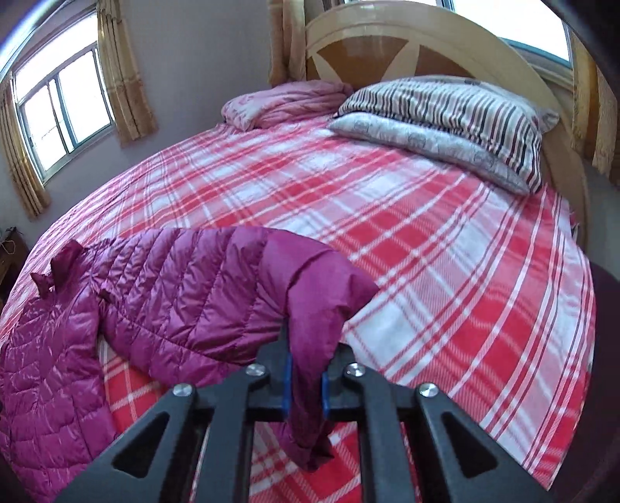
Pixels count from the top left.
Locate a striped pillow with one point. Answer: (457, 105)
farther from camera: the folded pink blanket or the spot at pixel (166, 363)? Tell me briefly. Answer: Probably the folded pink blanket.
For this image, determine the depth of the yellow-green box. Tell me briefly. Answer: The camera can't see the yellow-green box from here.
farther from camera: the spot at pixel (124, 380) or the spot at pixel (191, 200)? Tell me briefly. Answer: I think the spot at pixel (191, 200).
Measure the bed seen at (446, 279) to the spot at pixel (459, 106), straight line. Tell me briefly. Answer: Somewhere around 434 millimetres.
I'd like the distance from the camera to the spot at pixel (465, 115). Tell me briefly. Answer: Close to 348 millimetres.
